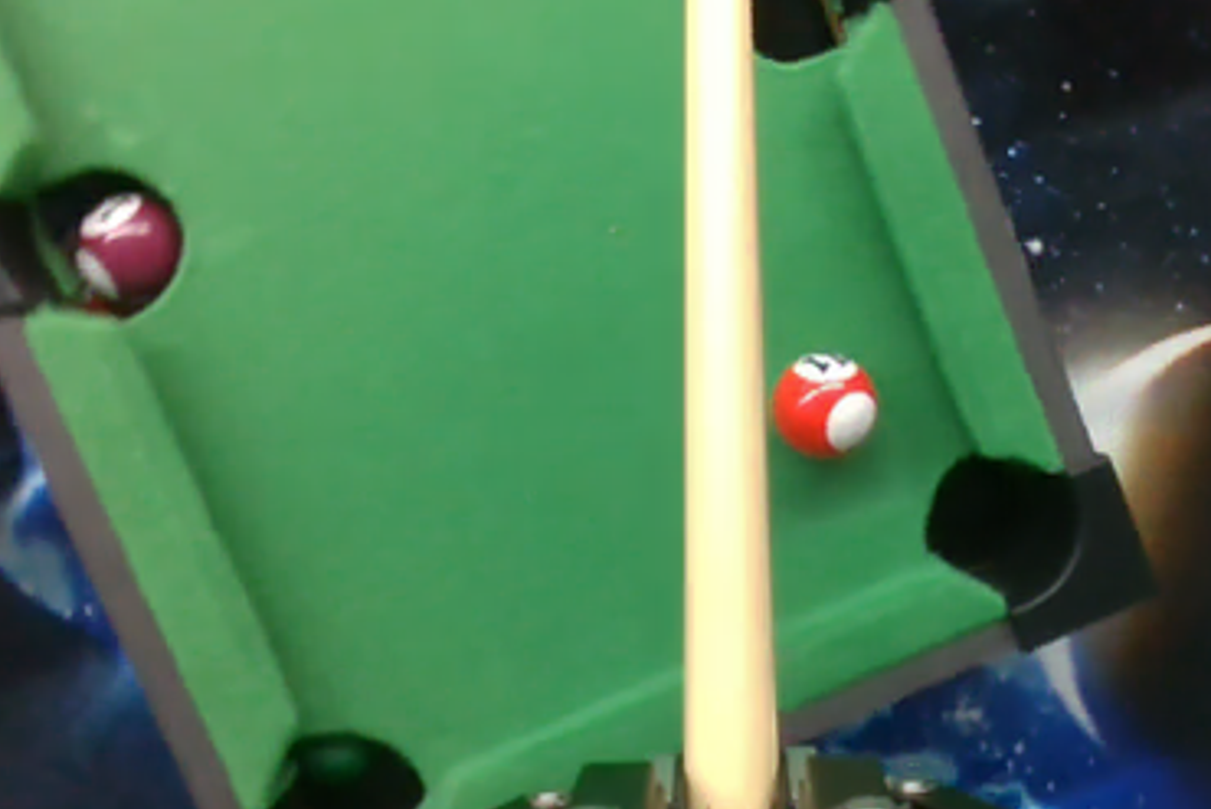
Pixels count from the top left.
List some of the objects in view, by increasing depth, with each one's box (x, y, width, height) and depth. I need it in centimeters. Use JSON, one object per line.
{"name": "red billiard ball", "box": [72, 193, 111, 118], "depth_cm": 34.5}
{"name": "red billiard ball", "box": [772, 354, 105, 105], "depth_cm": 34.5}

